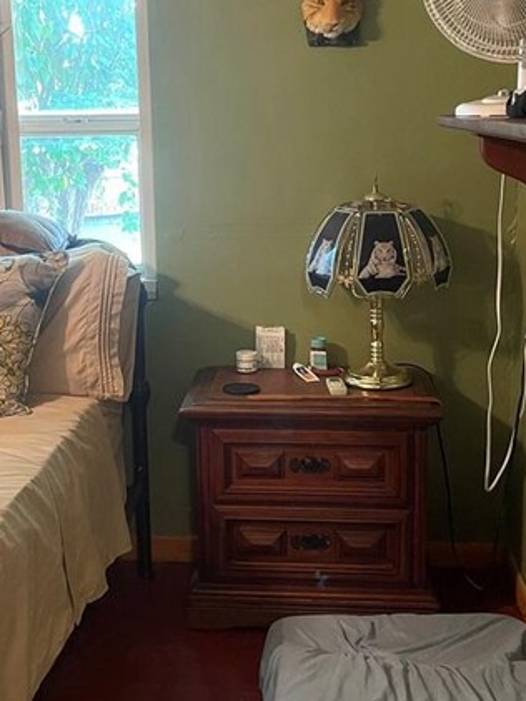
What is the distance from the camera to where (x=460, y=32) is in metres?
1.90

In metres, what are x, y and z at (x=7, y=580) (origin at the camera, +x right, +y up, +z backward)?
(-0.46, -0.41, -1.68)

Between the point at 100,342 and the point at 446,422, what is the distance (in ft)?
3.55

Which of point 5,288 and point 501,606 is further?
point 501,606

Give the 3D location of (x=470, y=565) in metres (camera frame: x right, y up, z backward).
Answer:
(0.63, -0.65, -2.91)

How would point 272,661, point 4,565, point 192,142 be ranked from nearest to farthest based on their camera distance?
point 4,565
point 272,661
point 192,142

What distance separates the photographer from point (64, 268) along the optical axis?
2.41m

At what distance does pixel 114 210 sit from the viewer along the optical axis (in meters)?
2.81

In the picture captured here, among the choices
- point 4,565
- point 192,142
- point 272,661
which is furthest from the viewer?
point 192,142

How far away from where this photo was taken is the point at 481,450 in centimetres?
284

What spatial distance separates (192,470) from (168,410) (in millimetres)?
205

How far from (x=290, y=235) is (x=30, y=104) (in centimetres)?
88

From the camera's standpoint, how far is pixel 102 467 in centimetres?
235

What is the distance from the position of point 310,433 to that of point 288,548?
0.33 metres

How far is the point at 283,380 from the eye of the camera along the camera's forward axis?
104 inches

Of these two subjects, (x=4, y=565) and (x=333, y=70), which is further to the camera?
(x=333, y=70)

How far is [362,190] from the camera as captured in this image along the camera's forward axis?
2683 millimetres

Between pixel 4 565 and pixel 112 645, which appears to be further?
pixel 112 645

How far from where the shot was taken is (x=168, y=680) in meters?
2.37

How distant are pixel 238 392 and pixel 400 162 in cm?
81

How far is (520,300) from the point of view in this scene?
2670 millimetres

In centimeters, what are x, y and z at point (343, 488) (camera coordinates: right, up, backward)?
(21, -36, -250)

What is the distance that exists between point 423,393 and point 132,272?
2.81 ft
